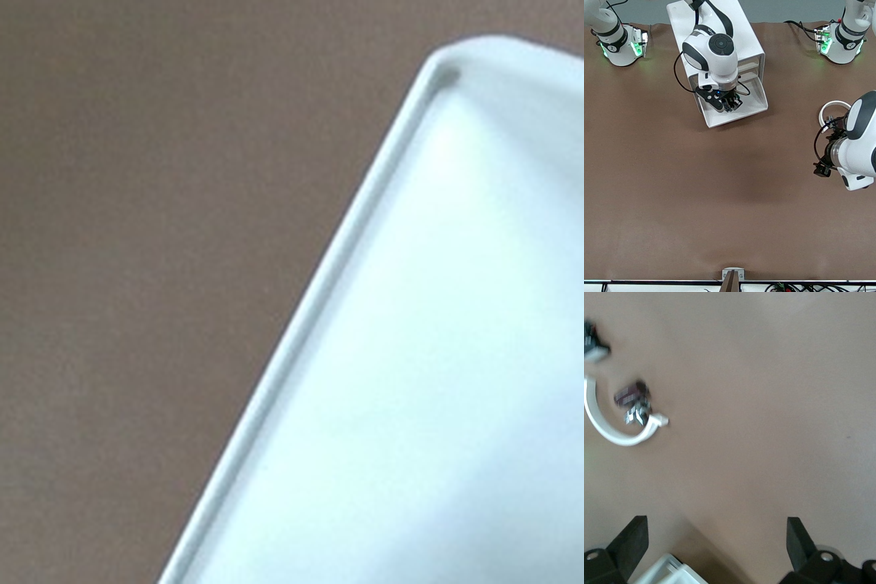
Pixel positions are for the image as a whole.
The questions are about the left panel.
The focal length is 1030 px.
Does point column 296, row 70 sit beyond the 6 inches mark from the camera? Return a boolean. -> true
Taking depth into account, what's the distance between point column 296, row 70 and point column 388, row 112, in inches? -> 1.0 inches
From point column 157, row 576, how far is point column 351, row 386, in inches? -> 3.0 inches
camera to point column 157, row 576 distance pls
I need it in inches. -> 10.3 inches
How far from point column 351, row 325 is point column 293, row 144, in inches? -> 2.0 inches
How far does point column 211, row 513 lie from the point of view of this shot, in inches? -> 9.5 inches
